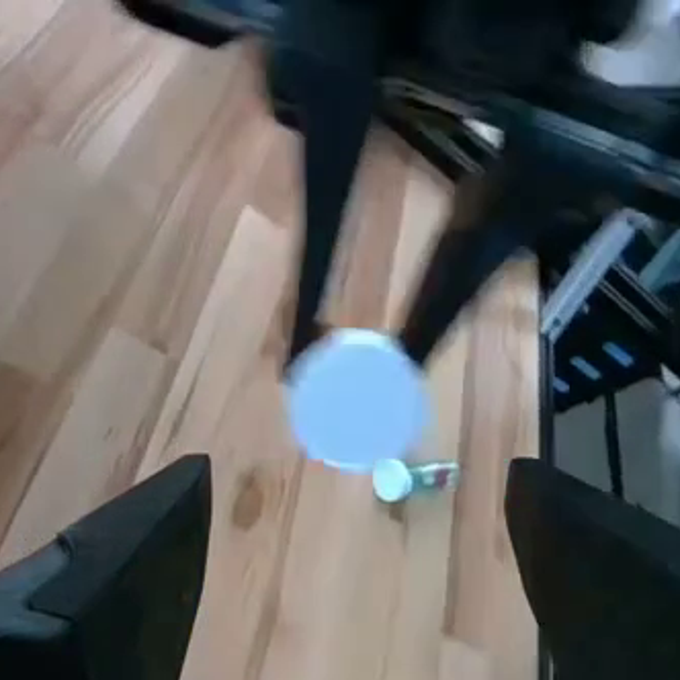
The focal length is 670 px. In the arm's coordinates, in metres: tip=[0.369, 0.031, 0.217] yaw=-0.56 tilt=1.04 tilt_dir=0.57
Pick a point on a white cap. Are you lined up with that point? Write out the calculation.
White cap: pixel (355, 400)
Where the gripper would land if it went straight down: (8, 659)
Offset right in the picture ≈ 0.007 m
Offset up in the picture ≈ 0.026 m
Picture right, in the arm's axes = (cos(yaw), sin(yaw)) = (cos(-0.56), sin(-0.56)) = (0.847, -0.531)
Picture up, in the arm's axes = (-sin(yaw), cos(yaw)) = (0.531, 0.847)
Move = offset right × picture right + offset up × picture up = 0.007 × (0.847, -0.531) + 0.026 × (0.531, 0.847) = (0.020, 0.018) m
New position = tip + move = (0.369, 0.031) + (0.020, 0.018) = (0.389, 0.049) m
Distance to move = √(0.020² + 0.018²) = 0.027 m
Lined up (within 0.02 m)? 0.027 ≥ 0.02, so no
